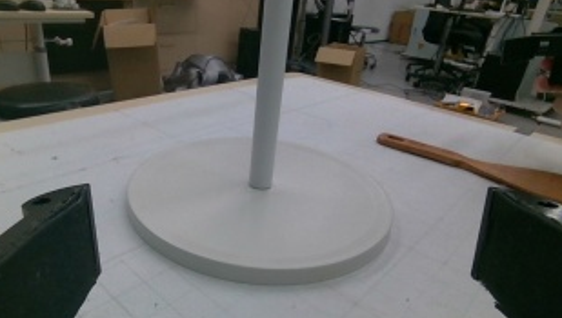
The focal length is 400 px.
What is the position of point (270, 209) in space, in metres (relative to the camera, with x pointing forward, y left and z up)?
(0.294, 0.009, -0.038)

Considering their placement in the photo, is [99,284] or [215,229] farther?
[215,229]

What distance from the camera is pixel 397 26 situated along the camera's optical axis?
4149 mm

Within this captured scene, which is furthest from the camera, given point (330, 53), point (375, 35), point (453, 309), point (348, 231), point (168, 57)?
point (375, 35)

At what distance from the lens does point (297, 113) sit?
1.869ft

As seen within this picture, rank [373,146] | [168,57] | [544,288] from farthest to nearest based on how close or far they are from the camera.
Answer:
[168,57] → [373,146] → [544,288]

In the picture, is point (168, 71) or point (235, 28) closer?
point (168, 71)

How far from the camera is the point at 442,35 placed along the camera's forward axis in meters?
3.55

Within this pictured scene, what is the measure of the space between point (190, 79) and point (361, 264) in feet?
7.32

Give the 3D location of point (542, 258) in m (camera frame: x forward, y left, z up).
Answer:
(0.079, -0.050, -0.019)

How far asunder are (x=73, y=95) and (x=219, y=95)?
2.310 ft

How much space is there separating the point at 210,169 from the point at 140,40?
1780 mm

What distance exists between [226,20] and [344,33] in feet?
4.52

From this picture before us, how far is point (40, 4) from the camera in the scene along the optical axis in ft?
4.23

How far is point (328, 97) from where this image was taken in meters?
0.67

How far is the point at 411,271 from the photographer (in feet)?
0.87

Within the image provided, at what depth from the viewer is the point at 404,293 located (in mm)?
245

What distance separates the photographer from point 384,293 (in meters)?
0.24

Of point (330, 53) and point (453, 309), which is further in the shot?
point (330, 53)

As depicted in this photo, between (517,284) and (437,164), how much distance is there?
384 mm

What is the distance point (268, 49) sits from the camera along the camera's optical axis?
28.3 cm

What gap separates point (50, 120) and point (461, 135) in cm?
52.4

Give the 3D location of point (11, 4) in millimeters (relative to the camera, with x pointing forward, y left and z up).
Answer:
(1247, 888, 512)
